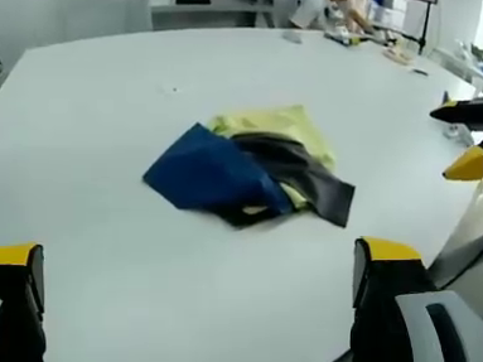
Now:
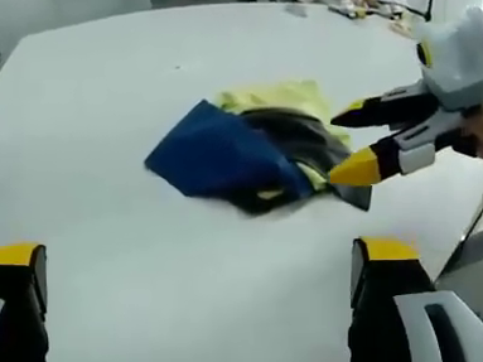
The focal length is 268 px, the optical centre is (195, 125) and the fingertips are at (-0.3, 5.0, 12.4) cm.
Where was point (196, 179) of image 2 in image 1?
[188, 194]
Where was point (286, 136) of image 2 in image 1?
[272, 159]
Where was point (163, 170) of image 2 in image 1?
[158, 185]
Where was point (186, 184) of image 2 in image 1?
[179, 198]
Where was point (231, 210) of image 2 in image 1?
[218, 223]
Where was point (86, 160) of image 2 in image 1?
[87, 172]
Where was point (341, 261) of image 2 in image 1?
[318, 272]
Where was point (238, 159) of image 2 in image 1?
[227, 178]
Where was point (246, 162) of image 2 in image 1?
[234, 181]
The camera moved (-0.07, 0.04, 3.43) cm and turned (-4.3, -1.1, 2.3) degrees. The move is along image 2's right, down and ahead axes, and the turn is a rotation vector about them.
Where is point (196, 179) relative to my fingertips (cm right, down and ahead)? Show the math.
Match in image 1: (188, 194)
Lens distortion: small
Without the rotation = (188, 194) rotated by (4.3, 1.1, -2.3) degrees = (196, 173)
Parallax in y = 173 - 179 = -6 px, too small to triangulate
Depth by eye: about 30.6 cm
Right of the camera = (x - centre x) * depth / focal length = (196 - 195) * 30.6 / 268 = 0.1 cm
Down from the camera = (y - centre y) * depth / focal length = (179 - 125) * 30.6 / 268 = 6.2 cm
From the fingertips = (right, down, depth) - fingertips = (0.1, 6.2, 30.6) - (-0.3, 5.0, 12.4) = (0.4, 1.2, 18.2) cm
If I closed now, would that point be between the fingertips? no
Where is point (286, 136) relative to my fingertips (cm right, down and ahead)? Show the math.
Match in image 1: (272, 159)
Lens distortion: small
Without the rotation = (272, 159) rotated by (4.3, 1.1, -2.3) degrees = (278, 136)
Parallax in x = 278 - 286 = -8 px, too small to triangulate
Depth by eye: about 32.5 cm
Right of the camera: about 11.5 cm
Down from the camera: about 1.5 cm
From the fingertips = (right, down, depth) - fingertips = (11.5, 1.5, 32.5) - (-0.3, 5.0, 12.4) = (11.8, -3.5, 20.1) cm
If I closed now, would that point be between the fingertips? no
